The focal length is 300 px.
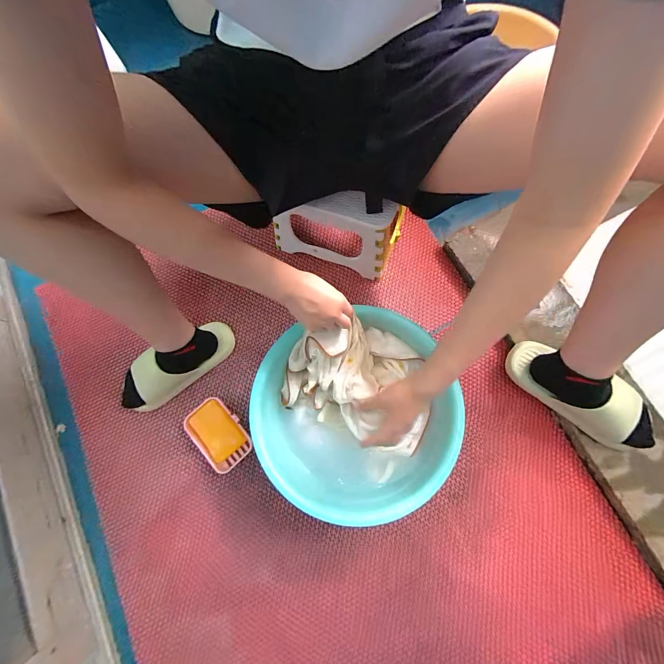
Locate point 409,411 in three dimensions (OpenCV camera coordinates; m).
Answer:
(0.097, 0.099, 0.376)

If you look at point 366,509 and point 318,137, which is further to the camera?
point 366,509

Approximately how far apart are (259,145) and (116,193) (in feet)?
0.618

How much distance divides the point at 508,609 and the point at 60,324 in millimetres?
1029

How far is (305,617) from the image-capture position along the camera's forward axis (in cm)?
52.2

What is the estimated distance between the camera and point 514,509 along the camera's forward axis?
1.818ft

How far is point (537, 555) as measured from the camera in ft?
1.758

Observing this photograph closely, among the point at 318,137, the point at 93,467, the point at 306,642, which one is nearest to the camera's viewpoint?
the point at 318,137

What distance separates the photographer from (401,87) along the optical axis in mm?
342

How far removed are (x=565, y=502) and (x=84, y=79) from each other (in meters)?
0.845

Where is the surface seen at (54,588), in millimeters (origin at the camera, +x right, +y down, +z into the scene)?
(-438, 405, 477)

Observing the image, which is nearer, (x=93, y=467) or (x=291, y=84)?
(x=291, y=84)

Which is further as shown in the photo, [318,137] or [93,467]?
[93,467]

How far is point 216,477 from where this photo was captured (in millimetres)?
581

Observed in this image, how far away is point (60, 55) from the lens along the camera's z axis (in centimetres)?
20.6

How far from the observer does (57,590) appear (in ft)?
1.572

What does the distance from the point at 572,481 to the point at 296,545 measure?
0.516 meters

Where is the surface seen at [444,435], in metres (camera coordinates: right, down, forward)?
(0.173, 0.159, 0.466)

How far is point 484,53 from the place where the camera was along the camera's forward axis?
0.315 meters

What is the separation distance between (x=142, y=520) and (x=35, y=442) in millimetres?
243

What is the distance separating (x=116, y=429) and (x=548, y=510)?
839mm

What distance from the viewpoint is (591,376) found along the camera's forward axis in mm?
428

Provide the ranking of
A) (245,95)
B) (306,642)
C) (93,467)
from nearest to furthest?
(245,95) → (306,642) → (93,467)
